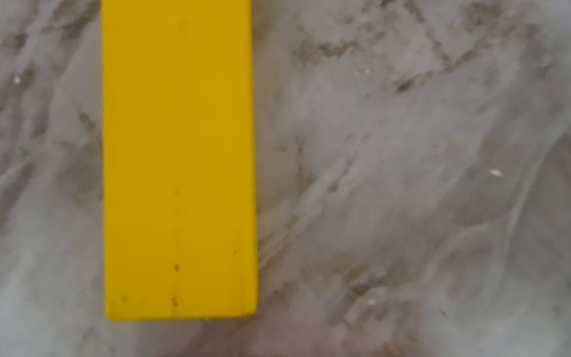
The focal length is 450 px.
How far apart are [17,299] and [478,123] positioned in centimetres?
11.1

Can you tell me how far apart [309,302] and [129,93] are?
0.058m

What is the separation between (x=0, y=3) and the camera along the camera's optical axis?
0.332ft

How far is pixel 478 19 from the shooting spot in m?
0.104

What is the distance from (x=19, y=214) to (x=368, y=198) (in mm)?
79

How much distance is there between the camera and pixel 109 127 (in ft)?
0.290

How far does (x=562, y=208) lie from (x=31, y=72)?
0.410 feet

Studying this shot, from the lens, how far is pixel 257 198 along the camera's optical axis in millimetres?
103

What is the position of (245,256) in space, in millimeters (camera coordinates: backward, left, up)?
(-89, 8, -14)

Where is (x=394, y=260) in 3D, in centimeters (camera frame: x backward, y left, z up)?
(-10.4, -2.5, -1.7)

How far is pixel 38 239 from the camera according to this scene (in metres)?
0.102

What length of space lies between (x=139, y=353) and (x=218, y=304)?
0.091ft

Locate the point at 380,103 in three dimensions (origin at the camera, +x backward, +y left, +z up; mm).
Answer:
(-104, -22, 16)

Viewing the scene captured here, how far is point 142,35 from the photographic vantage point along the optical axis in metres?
0.088

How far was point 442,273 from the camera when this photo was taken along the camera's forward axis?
0.343ft

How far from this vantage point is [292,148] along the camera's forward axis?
4.06 inches

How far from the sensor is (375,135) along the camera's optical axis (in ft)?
0.340

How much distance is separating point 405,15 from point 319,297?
0.208 ft
